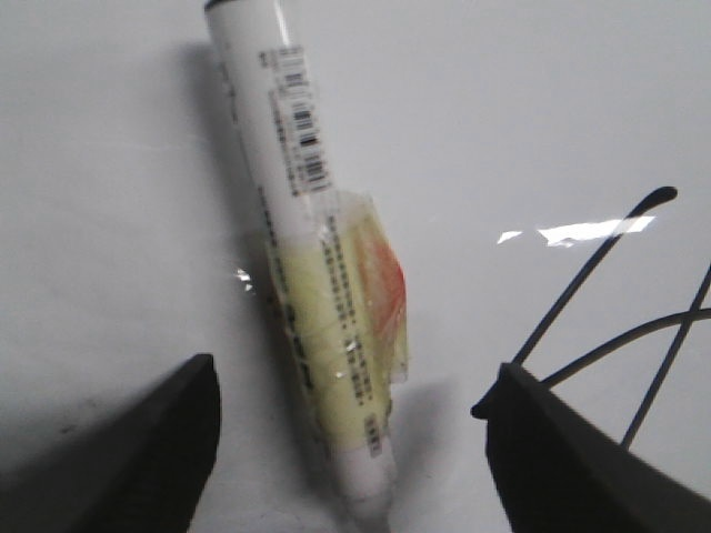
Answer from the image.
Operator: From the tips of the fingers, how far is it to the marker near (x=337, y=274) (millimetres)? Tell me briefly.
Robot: Straight-line range from the fingertips to the marker near (x=337, y=274): 31 millimetres.
